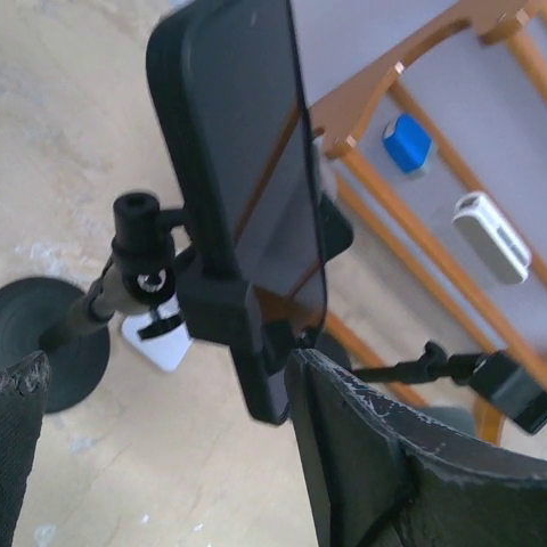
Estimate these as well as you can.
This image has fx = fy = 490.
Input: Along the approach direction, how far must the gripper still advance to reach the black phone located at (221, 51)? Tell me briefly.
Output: 0.04 m along the approach axis.
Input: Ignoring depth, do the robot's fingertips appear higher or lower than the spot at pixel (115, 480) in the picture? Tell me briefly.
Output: The robot's fingertips are higher in the picture.
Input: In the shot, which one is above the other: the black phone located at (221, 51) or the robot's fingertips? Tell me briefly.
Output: The black phone located at (221, 51) appears above the robot's fingertips in the shot.
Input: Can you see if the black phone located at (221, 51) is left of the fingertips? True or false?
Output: false
